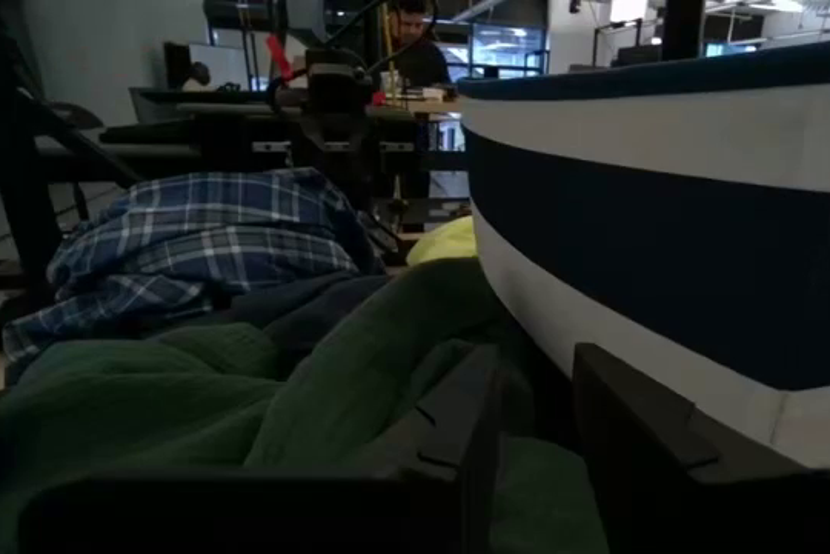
Input: If the green garment seen at x=171, y=400 must leave the photo by the nearest side, which way does it travel, left or right?
Output: Left.
Input: Pushing the blue plaid garment seen at x=205, y=237 leftward: does that bring it nearer the image centre?
Output: No.
